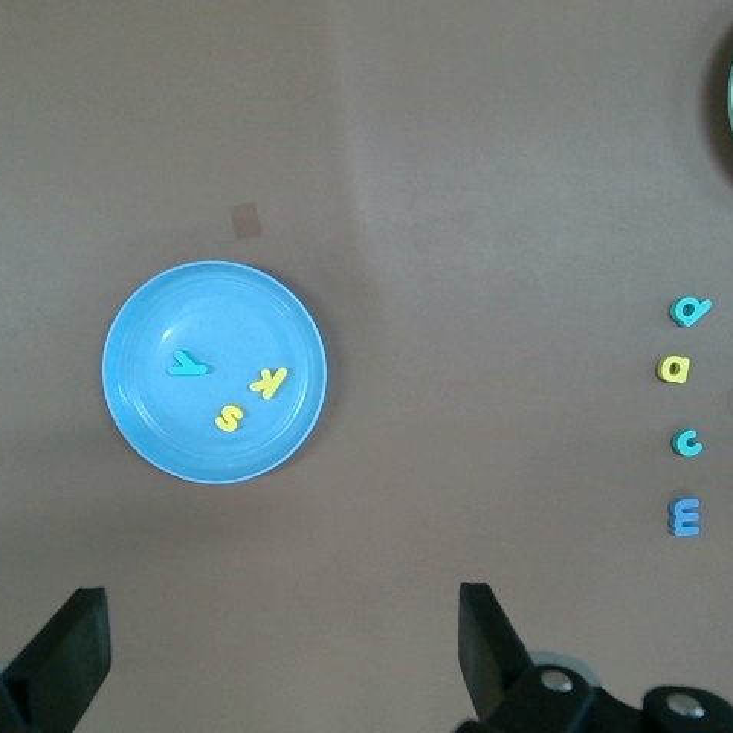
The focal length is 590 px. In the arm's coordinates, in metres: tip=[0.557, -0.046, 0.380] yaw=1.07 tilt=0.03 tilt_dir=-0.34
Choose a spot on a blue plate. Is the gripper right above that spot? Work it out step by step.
Blue plate: pixel (191, 342)
Where the gripper would land: (311, 394)
Offset right in the picture: about -0.107 m
Offset up in the picture: about 0.047 m
Picture right, in the arm's axes = (cos(yaw), sin(yaw)) = (cos(1.07), sin(1.07)) = (0.480, 0.877)
Picture up, in the arm's axes = (-sin(yaw), cos(yaw)) = (-0.877, 0.480)
Move = offset right * picture right + offset up * picture up = -0.107 * (0.480, 0.877) + 0.047 * (-0.877, 0.480) = (-0.093, -0.071) m
Goal = tip + move = (0.557, -0.046) + (-0.093, -0.071) = (0.464, -0.117) m
Length of the move = sqrt((-0.093)^2 + (-0.071)^2) = 0.117 m
Lined up (within 0.02 m)? 0.117 >= 0.02, so no
